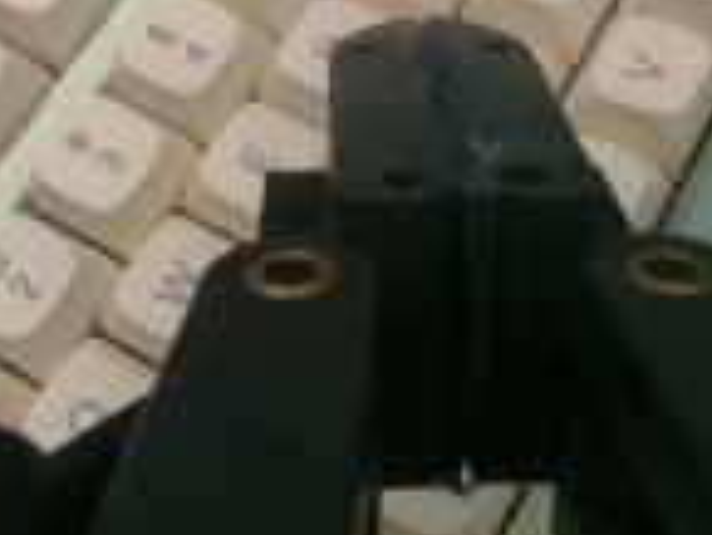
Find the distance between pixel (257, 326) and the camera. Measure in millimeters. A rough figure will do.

Approximately 73 mm

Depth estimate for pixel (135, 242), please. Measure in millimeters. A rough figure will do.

Approximately 138 mm

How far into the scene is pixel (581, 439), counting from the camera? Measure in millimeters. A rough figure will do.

Approximately 84 mm

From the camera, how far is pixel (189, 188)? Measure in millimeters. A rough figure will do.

Approximately 138 mm

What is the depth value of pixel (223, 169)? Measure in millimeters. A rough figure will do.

Approximately 136 mm

